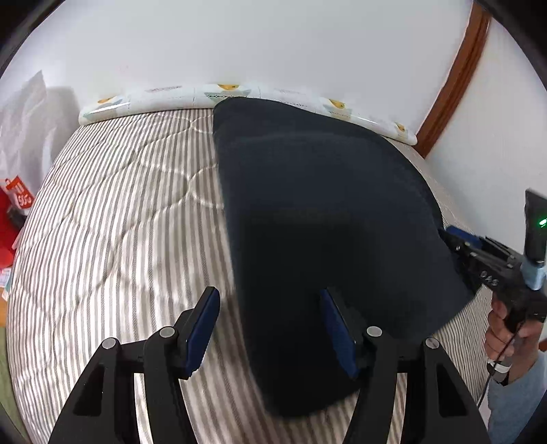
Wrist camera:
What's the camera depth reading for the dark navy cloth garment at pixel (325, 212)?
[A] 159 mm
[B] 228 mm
A
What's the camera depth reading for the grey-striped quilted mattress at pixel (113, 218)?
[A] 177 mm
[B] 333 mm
A
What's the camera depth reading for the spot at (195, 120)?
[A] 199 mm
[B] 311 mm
B
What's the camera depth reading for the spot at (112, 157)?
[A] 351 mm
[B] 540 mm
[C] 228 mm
C
